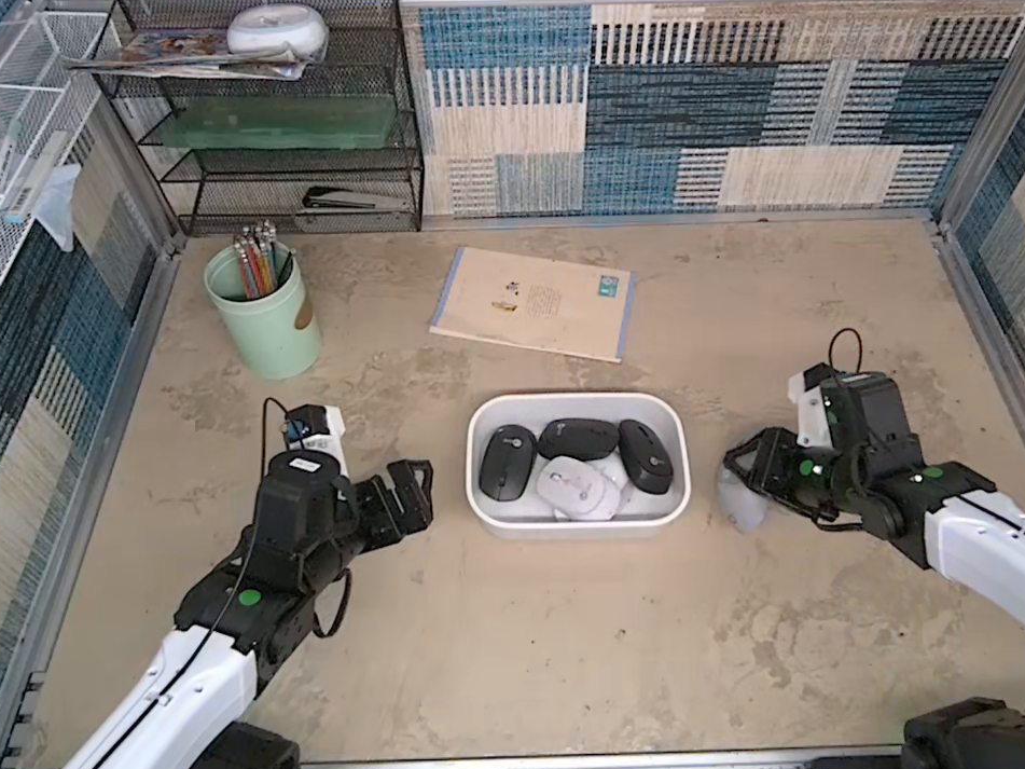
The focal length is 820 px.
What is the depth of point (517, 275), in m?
1.163
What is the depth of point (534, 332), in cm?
109.7
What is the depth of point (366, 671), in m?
0.833
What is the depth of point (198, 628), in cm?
57.1
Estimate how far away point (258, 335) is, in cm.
100.6
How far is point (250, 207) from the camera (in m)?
1.237
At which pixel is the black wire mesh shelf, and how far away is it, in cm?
(333, 147), 94.9 cm
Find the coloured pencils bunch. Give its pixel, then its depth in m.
(262, 263), 0.975 m
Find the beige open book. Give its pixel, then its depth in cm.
(490, 297), 112.9 cm
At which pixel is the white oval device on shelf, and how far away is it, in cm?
(301, 30), 89.6 cm
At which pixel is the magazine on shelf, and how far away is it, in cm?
(189, 53), 93.4 cm
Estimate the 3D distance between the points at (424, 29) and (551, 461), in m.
0.553
